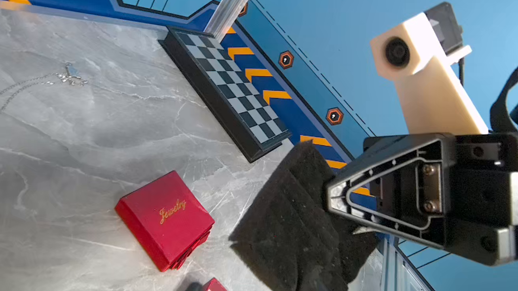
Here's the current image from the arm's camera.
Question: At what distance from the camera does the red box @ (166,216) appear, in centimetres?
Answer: 30.8cm

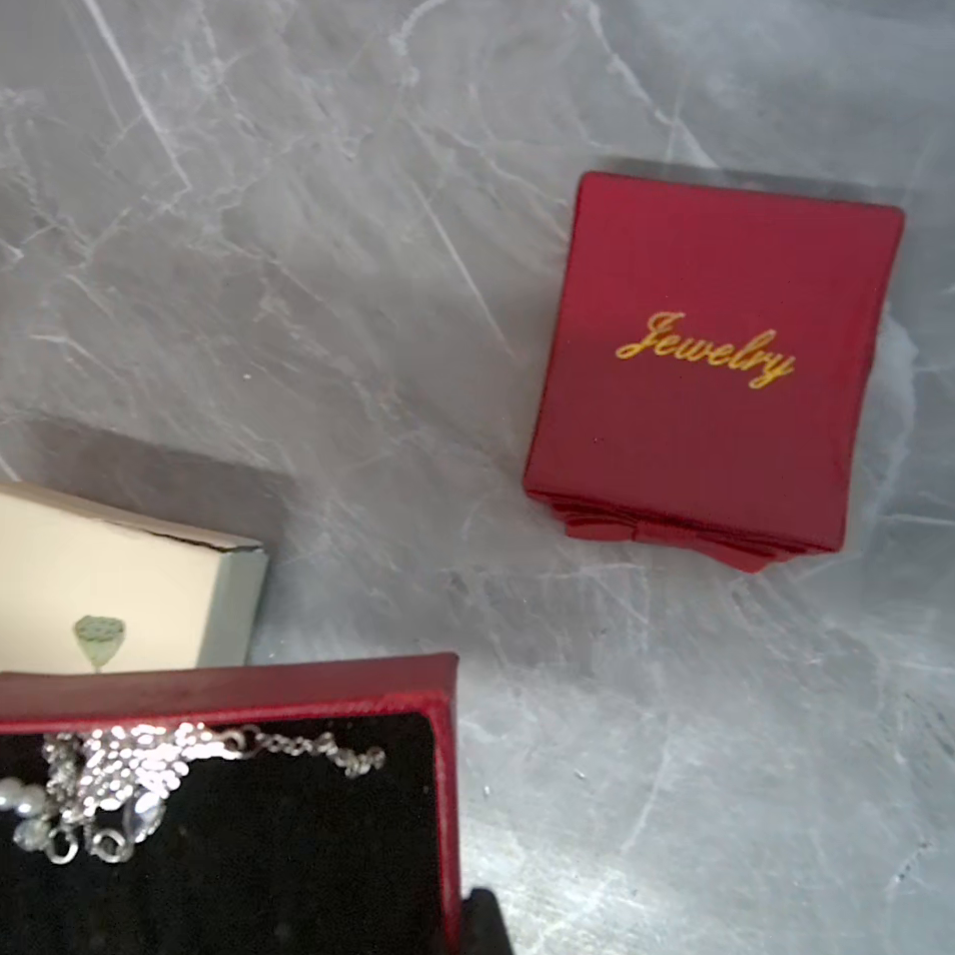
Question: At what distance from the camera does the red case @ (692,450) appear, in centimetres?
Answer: 18.3cm

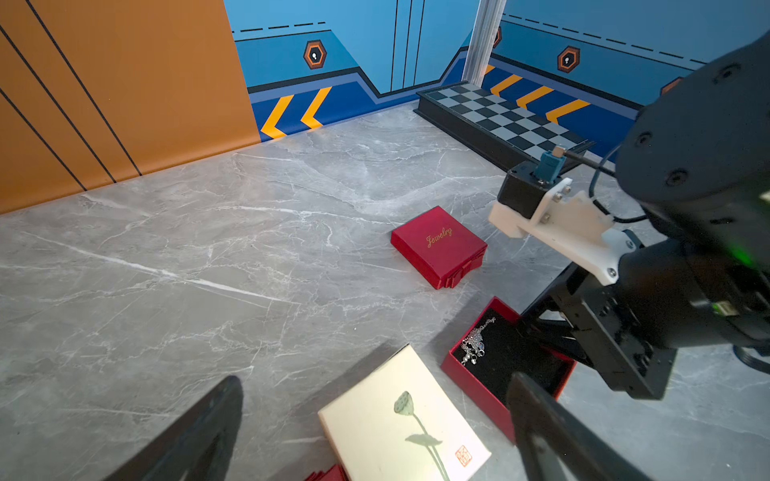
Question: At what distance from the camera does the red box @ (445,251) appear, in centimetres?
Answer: 32.1cm

